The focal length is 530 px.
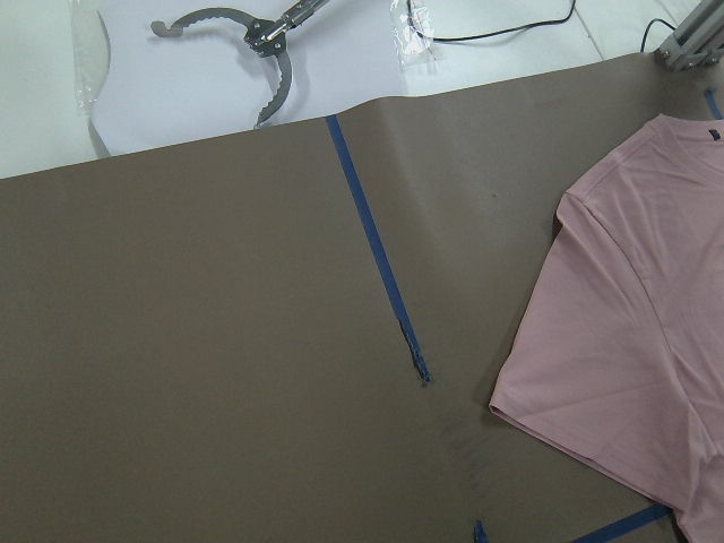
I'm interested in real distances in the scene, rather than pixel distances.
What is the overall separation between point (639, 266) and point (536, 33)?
0.377m

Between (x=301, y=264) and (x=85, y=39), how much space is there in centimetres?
40.2

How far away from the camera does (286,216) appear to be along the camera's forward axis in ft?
1.454

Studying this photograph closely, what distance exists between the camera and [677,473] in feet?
1.346

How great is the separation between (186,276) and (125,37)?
13.79 inches

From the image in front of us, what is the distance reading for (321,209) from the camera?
0.450m

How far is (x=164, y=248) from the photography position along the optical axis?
1.377ft

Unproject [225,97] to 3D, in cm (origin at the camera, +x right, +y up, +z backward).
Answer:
(-15.3, 19.8, -58.9)

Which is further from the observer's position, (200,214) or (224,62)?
(224,62)

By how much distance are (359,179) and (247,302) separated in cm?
14.6

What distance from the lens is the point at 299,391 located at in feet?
1.305

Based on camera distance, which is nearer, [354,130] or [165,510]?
[165,510]

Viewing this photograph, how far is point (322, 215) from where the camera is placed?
0.448 m

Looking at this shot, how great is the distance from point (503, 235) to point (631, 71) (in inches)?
9.86

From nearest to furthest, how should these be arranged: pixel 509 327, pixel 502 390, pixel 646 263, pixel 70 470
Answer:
1. pixel 70 470
2. pixel 502 390
3. pixel 509 327
4. pixel 646 263

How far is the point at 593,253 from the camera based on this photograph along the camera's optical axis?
0.472 metres

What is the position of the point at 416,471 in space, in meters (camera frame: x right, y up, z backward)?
(0.040, -0.146, -0.391)

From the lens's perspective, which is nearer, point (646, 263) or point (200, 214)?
point (200, 214)

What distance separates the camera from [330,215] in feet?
1.473

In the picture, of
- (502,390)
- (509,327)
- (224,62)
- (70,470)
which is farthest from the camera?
(224,62)

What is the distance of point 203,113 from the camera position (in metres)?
0.578

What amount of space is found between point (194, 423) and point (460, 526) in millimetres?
207

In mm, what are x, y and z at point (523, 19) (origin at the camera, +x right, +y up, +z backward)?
(212, 336, -693)
